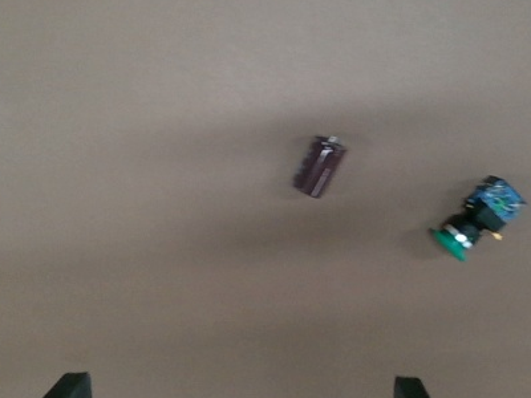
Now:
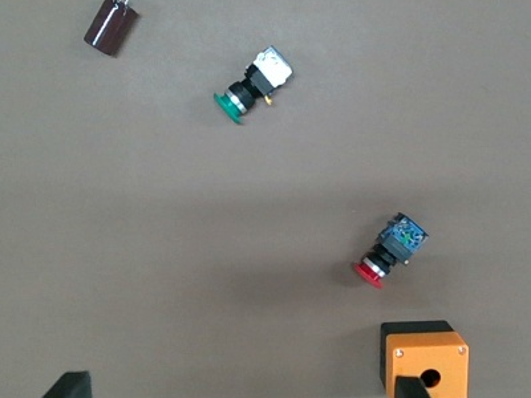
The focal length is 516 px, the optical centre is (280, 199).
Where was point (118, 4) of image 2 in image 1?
[330, 146]
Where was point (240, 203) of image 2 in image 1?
[456, 335]
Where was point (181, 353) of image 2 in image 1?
out of view
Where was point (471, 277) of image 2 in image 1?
out of view
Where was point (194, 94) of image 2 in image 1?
[406, 228]
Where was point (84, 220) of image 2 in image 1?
[288, 360]
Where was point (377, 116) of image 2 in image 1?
out of view
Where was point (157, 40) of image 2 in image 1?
[365, 174]
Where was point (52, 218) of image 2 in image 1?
[255, 359]
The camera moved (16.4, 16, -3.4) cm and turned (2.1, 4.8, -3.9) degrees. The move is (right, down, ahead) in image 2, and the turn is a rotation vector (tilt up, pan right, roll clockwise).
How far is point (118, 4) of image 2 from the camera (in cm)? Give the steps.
Match in image 1: (330, 146)
Lens distortion: small
Without the rotation = (330, 146) rotated by (-2.1, -4.8, 3.9) degrees = (289, 167)
Parallax in x = 289 − 118 = 171 px
Pixels from centre = 289 − 280 = 9 px
Depth = (focal length × move right − pixels from centre × move ahead) / parallax = (516 × 16.4 − 9 × (-3.4)) / 171 = (8462.4 − (-30.6)) / 171 = 8493 / 171 = 49.7 cm
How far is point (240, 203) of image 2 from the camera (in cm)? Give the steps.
Match in image 1: (456, 335)
Lens distortion: small
Without the rotation = (456, 335) rotated by (-2.1, -4.8, 3.9) degrees = (401, 362)
Parallax in x = 401 − 240 = 161 px
Pixels from centre = 401 − 280 = 121 px
Depth = (focal length × move right − pixels from centre × move ahead) / parallax = (516 × 16.4 − 121 × (-3.4)) / 161 = (8462.4 − (-411.4)) / 161 = 8873.8 / 161 = 55.1 cm
